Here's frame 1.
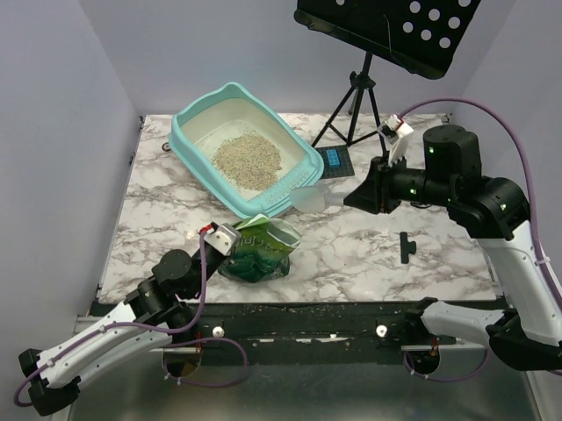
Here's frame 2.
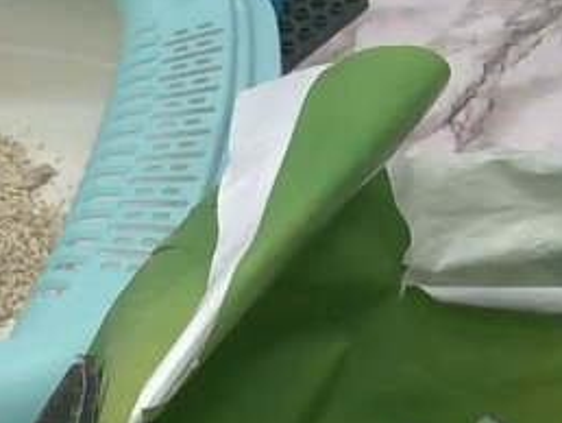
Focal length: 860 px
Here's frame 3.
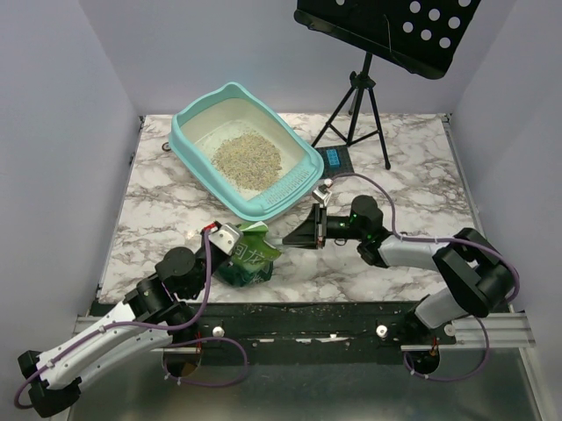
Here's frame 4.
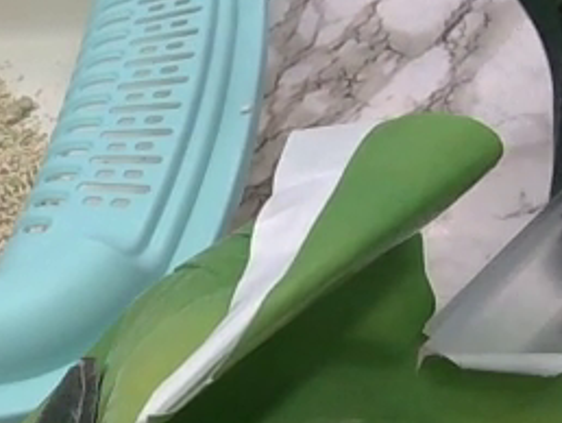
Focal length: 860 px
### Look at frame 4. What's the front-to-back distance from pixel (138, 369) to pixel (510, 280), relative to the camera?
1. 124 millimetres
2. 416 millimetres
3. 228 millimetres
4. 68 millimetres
4

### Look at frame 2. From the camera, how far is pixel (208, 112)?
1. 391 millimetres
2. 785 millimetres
1

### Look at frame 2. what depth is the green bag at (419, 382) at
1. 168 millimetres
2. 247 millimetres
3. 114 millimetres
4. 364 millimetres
1

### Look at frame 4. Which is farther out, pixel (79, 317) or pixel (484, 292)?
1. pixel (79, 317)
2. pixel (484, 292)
1

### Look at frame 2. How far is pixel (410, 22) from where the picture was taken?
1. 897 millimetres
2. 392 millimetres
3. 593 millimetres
3

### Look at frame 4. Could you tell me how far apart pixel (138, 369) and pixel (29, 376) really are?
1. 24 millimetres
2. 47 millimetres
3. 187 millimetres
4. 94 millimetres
3

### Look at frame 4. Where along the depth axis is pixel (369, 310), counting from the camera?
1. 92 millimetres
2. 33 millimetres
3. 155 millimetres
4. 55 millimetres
3

